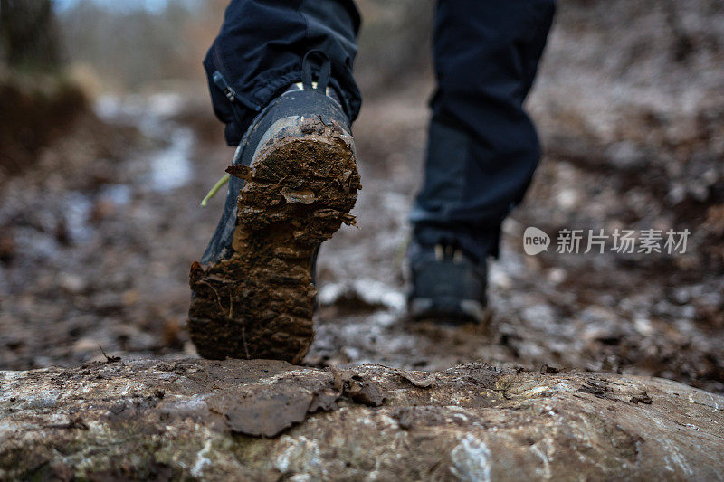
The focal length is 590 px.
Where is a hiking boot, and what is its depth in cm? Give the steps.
Pixel: (275, 229)
Opposite edges: (232, 356), (327, 63)
Span in the image = sqrt((327 - 232)**2 + (356 - 63)**2) = 308 px
True span ~ 28.0 cm
Distance = focal length * true span / span in the image = 590 * 28.0 / 308 = 53.6 cm
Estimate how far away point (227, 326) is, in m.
0.554
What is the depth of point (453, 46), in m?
0.749
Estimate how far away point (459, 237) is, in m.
0.759
